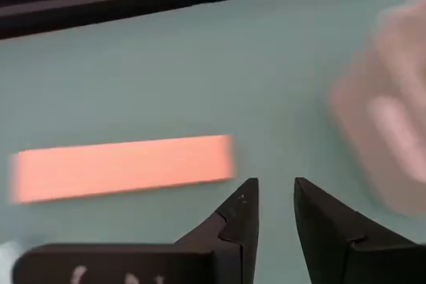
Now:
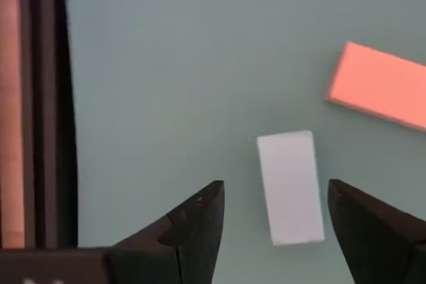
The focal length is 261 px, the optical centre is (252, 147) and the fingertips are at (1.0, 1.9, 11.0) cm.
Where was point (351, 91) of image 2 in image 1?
[42, 187]
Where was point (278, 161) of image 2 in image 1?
out of view
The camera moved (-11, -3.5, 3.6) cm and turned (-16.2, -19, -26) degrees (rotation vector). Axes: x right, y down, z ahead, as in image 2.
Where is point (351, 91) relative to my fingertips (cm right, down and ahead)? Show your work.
Same point in image 1: (42, 187)
Lens distortion: small
With the camera's turn undone = (42, 187) rotated by (16.2, 19, 26) degrees = (169, 48)
Shift in x = 169 - 351 = -182 px
Pixels from centre = 169 - 252 = -83 px
Depth = (focal length × move right - pixels from centre × move ahead) / shift = (261 × (-11) - (-83) × 3.6) / (-182) = (-2871 - (-298.8)) / (-182) = -2572.2 / (-182) = 14.1 cm
Right of the camera = (x - centre x) × depth / focal length = (351 - 252) × 14.1 / 261 = 5.3 cm
Down from the camera = (y - centre y) × depth / focal length = (91 - 147) × 14.1 / 261 = -3.0 cm
Offset = (right, down, depth) - fingertips = (5.3, -3.0, 14.1) - (1.0, 1.9, 11.0) = (4.3, -4.9, 3.1) cm
Between the fingers? no
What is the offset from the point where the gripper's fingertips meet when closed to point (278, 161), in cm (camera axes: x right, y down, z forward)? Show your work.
Same point in image 1: out of view, so can't triangulate
Depth by eye ≈ 13.7 cm
Right of the camera = (x - centre x) × depth / focal length = (278 - 252) × 13.7 / 261 = 1.4 cm
Down from the camera = (y - centre y) × depth / focal length = (161 - 147) × 13.7 / 261 = 0.7 cm
Offset = (right, down, depth) - fingertips = (1.4, 0.7, 13.7) - (1.0, 1.9, 11.0) = (0.4, -1.2, 2.7) cm
Between the fingers? no
